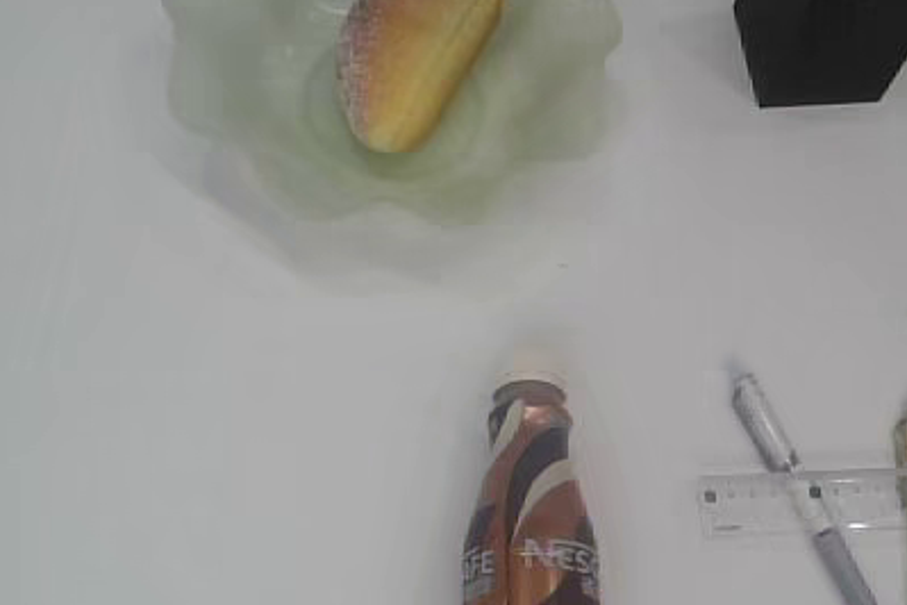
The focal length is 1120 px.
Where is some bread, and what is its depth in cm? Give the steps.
Pixel: (419, 23)
Edges: (352, 9), (463, 76)
Apparent size = √((463 − 352)² + (76 − 9)²) = 130 px
Physical size ≈ 6.0 cm
Distance = focal length × physical size ÷ apparent size = 1120 × 6.0 ÷ 130 = 51.7 cm
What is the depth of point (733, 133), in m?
0.600
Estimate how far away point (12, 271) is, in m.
0.520
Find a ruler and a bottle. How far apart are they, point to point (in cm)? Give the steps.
Ruler: at (744, 503), depth ≈ 51.2 cm
Bottle: at (530, 558), depth ≈ 43.9 cm
Gap across the image ≈ 10.0 cm
Depth gap = 51.2 − 43.9 = 7.3 cm
Distance = √(gap across the image² + depth gap²) = √(10.0² + 7.3²) = 12.4 cm
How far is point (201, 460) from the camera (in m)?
0.496
